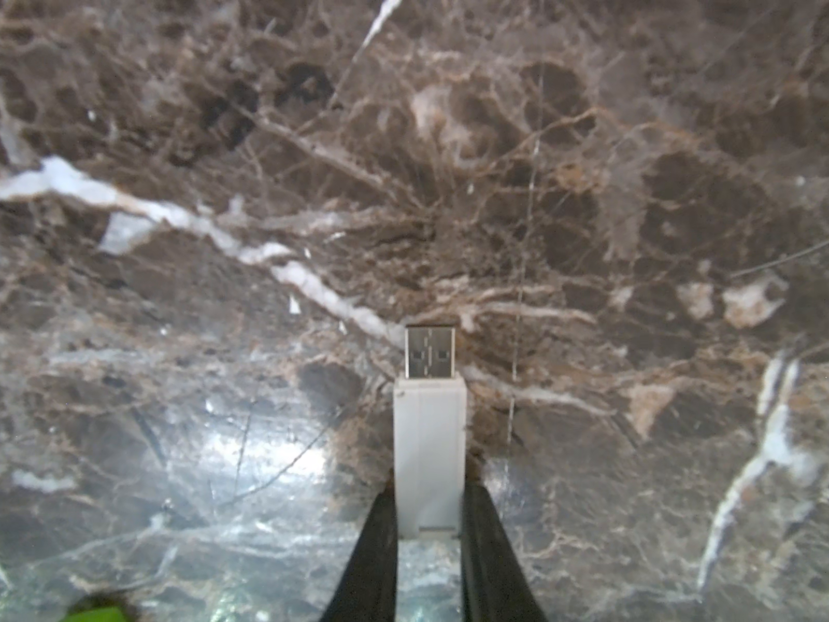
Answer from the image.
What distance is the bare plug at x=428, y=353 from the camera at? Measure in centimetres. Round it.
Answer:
The depth of the bare plug at x=428, y=353 is 9cm.
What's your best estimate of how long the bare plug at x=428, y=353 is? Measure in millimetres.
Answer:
A ruler laid along the bare plug at x=428, y=353 would read about 52mm.
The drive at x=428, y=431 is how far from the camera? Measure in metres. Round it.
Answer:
Relative to the camera, the drive at x=428, y=431 sits at a depth of 0.09m.
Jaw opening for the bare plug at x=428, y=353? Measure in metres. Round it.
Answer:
Measured across, the bare plug at x=428, y=353 comes to 0.02m.
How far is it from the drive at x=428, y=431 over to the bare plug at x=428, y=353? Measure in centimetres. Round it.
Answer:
The direct distance between the drive at x=428, y=431 and the bare plug at x=428, y=353 works out to 2cm.
